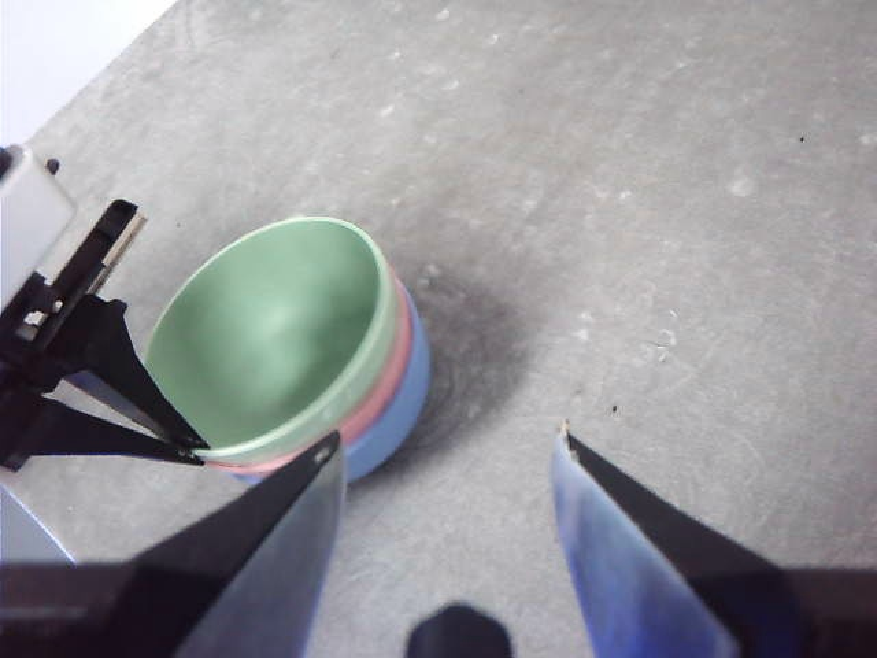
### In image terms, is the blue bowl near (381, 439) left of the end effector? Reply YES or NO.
YES

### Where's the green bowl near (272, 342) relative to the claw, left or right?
The answer is left.

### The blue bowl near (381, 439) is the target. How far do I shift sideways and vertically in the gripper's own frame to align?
The alignment correction needed for the blue bowl near (381, 439) in the end effector's frame is 3.5 centimetres left and 9.8 centimetres down.

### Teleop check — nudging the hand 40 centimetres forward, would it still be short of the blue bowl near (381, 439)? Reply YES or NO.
NO

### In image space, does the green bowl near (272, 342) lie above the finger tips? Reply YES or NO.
YES.

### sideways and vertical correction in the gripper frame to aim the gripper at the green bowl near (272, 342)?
It's 11.3 centimetres left and 8.0 centimetres down in the gripper's frame.

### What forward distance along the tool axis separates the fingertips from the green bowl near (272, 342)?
Approx. 25.1 centimetres.

